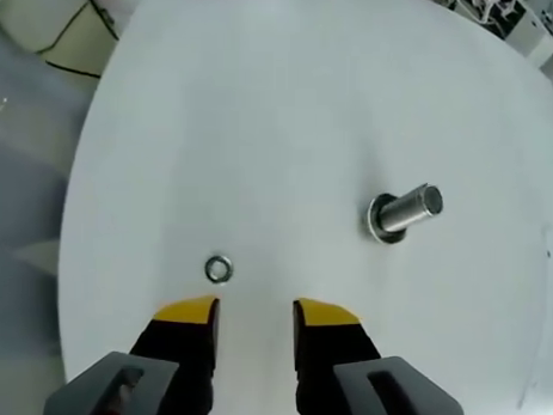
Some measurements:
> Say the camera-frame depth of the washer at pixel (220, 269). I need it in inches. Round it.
Around 6 in.
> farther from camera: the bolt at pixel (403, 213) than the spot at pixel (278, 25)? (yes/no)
no
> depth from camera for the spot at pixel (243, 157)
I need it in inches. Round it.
Maybe 7 in.
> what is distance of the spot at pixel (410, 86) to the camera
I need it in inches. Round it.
Close to 9 in.
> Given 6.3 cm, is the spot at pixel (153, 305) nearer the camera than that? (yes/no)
no
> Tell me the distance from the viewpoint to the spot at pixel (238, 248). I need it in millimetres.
169 mm from the camera.
